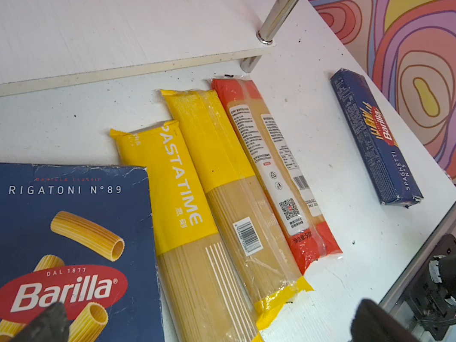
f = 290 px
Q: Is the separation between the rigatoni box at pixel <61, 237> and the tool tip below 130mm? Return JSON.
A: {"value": false}
